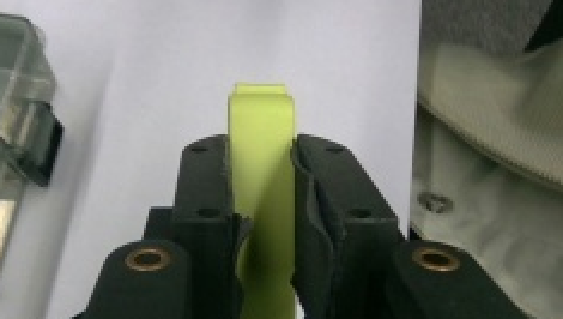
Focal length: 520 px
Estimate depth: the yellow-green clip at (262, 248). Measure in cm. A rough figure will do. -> 10
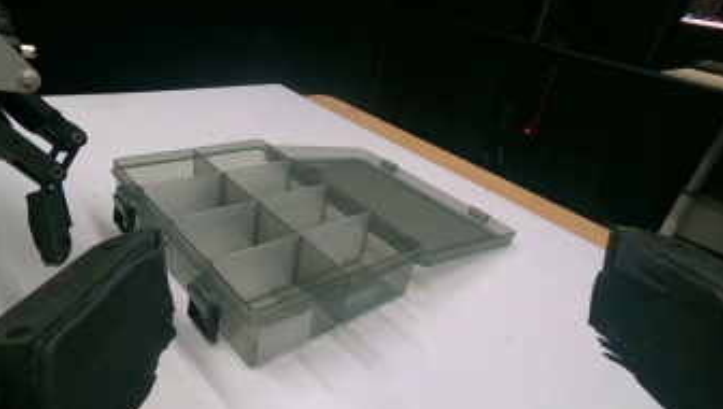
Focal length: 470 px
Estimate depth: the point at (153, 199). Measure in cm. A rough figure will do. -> 32
